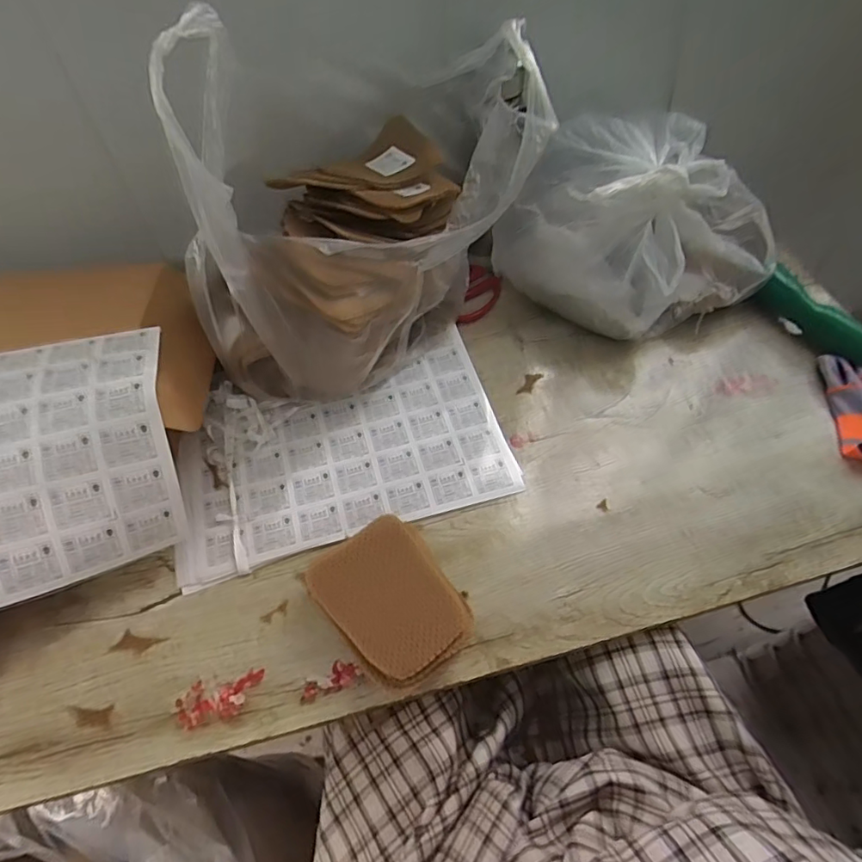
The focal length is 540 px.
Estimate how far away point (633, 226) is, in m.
0.553
